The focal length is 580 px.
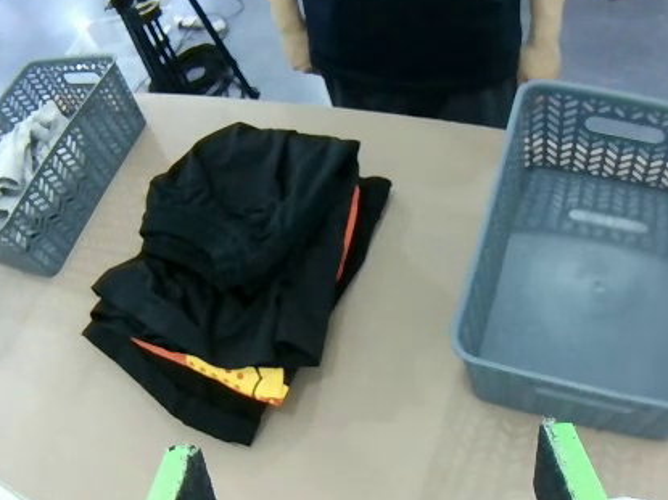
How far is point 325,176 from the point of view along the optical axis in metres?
0.537

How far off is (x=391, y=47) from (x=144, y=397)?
595 mm

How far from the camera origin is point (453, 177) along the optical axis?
65.8cm

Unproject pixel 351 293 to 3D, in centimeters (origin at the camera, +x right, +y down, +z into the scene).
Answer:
(1.8, 4.5, 61.0)

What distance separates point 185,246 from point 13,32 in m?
3.478

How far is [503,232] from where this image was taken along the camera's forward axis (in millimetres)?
556

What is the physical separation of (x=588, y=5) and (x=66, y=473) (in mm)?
2364

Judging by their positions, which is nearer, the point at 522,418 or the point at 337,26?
the point at 522,418

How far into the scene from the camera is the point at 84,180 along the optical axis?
74.6cm

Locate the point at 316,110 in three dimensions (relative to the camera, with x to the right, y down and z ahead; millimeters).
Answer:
(-26, -187, 768)

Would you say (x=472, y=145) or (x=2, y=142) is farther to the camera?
(x=2, y=142)

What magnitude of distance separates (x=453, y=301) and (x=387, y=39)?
0.448 m

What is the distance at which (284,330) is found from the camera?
0.506 metres

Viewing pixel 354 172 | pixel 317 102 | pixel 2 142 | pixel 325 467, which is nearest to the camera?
pixel 325 467

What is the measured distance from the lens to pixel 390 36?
82.7cm

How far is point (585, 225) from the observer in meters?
0.582

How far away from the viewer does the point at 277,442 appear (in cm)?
54.4

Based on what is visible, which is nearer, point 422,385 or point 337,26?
point 422,385

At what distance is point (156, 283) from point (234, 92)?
177.1cm

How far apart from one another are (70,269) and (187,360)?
310 mm

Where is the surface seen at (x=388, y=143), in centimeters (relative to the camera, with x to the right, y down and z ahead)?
(6.5, -13.0, 70.7)

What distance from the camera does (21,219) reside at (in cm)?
65.1

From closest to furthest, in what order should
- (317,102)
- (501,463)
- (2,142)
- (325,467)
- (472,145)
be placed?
(501,463)
(325,467)
(472,145)
(2,142)
(317,102)
